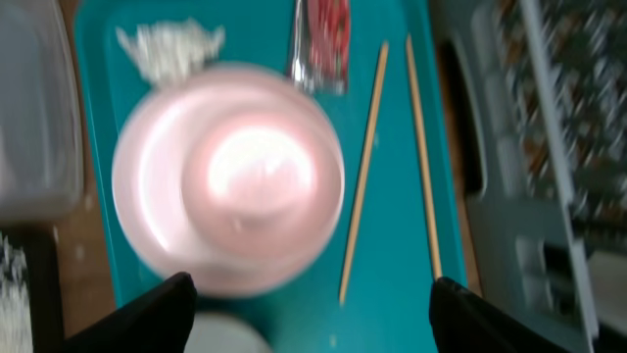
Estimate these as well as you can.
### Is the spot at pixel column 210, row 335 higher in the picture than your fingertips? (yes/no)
No

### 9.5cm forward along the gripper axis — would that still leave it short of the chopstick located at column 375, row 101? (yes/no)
Yes

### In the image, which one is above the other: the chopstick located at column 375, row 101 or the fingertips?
The chopstick located at column 375, row 101

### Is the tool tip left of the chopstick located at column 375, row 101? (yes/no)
Yes

